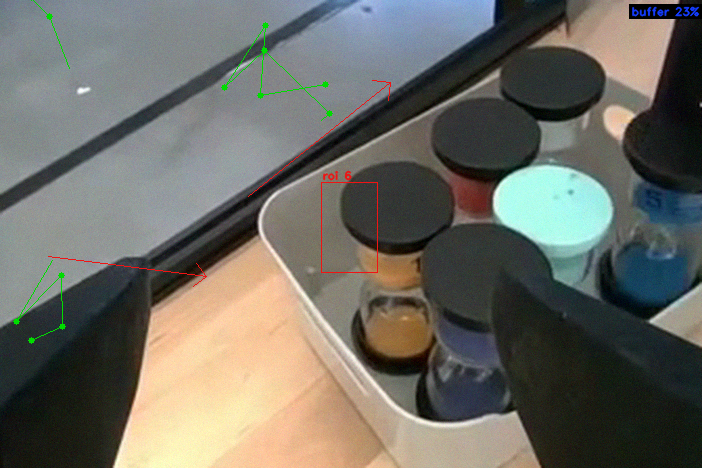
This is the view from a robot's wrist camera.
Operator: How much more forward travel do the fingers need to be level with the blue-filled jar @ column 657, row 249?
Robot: 7.2 inches
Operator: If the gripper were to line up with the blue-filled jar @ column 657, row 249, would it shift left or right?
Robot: right
